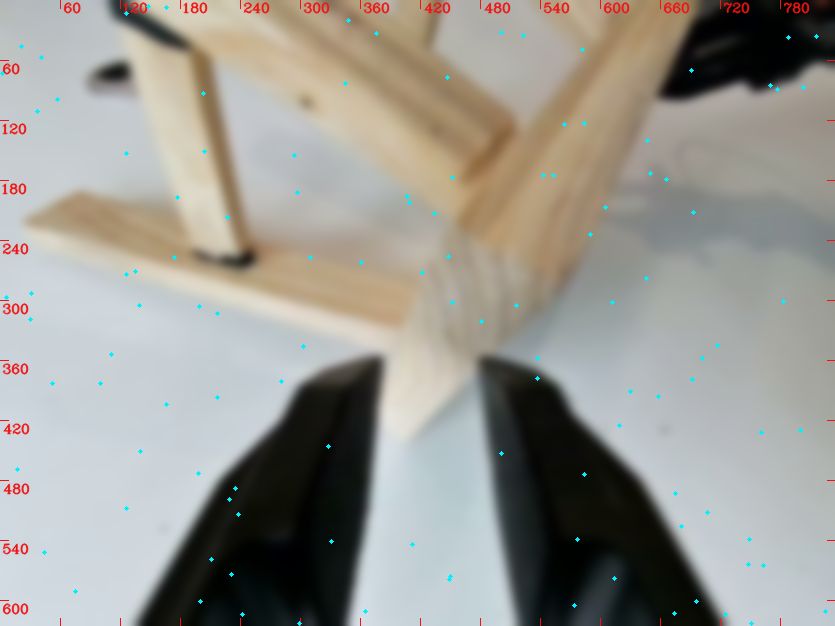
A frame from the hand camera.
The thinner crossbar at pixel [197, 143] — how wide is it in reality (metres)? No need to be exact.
approx. 0.03 m

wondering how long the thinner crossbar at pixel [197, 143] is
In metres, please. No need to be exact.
approx. 0.09 m

